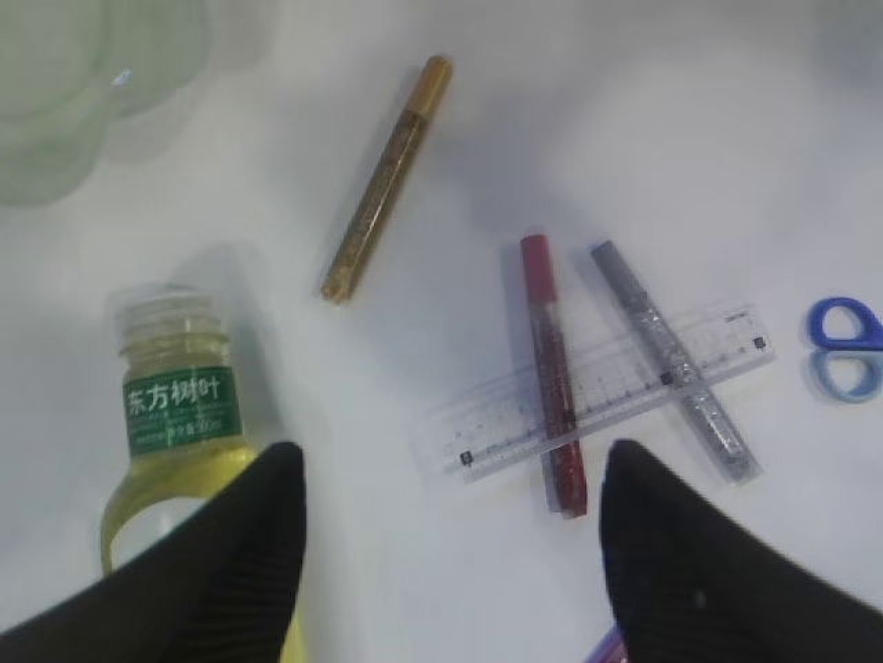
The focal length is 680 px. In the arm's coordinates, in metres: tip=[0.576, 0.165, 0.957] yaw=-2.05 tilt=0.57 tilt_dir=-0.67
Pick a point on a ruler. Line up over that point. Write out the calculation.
Ruler: at (489, 428)
Spot straight below the gripper: (397, 458)
Error right in the picture ≈ 0.043 m
Error up in the picture ≈ 0.013 m
Picture right, in the arm's axes = (cos(yaw), sin(yaw)) = (cos(-2.05), sin(-2.05)) = (-0.461, -0.887)
Picture up, in the arm's axes = (-sin(yaw), cos(yaw)) = (0.887, -0.461)
Move = error right · picture right + error up · picture up = 0.043 · (-0.461, -0.887) + 0.013 · (0.887, -0.461) = (-0.008, -0.044) m
Target = tip + move = (0.576, 0.165) + (-0.008, -0.044) = (0.568, 0.121) m
Distance to move = √((-0.008)² + (-0.044)²) = 0.045 m
Already lined up (within 0.02 m)? 0.045 ≥ 0.02, so no
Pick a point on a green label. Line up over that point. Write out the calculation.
Green label: at (175, 408)
Spot straight below the gripper: (397, 458)
Error right in the picture ≈ -0.083 m
Error up in the picture ≈ 0.020 m
Picture right, in the arm's axes = (cos(yaw), sin(yaw)) = (cos(-2.05), sin(-2.05)) = (-0.461, -0.887)
Picture up, in the arm's axes = (-sin(yaw), cos(yaw)) = (0.887, -0.461)
Move = error right · picture right + error up · picture up = -0.083 · (-0.461, -0.887) + 0.020 · (0.887, -0.461) = (0.056, 0.064) m
Target = tip + move = (0.576, 0.165) + (0.056, 0.064) = (0.632, 0.229) m
Distance to move = √(0.056² + 0.064²) = 0.085 m
Already lined up (within 0.02 m)? 0.085 ≥ 0.02, so no
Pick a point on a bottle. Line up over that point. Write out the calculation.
Bottle: at (188, 445)
Spot straight below the gripper: (397, 458)
Error right in the picture ≈ -0.078 m
Error up in the picture ≈ 0.005 m
Picture right, in the arm's axes = (cos(yaw), sin(yaw)) = (cos(-2.05), sin(-2.05)) = (-0.461, -0.887)
Picture up, in the arm's axes = (-sin(yaw), cos(yaw)) = (0.887, -0.461)
Move = error right · picture right + error up · picture up = -0.078 · (-0.461, -0.887) + 0.005 · (0.887, -0.461) = (0.040, 0.067) m
Target = tip + move = (0.576, 0.165) + (0.040, 0.067) = (0.616, 0.232) m
Distance to move = √(0.040² + 0.067²) = 0.078 m
Already lined up (within 0.02 m)? 0.078 ≥ 0.02, so no
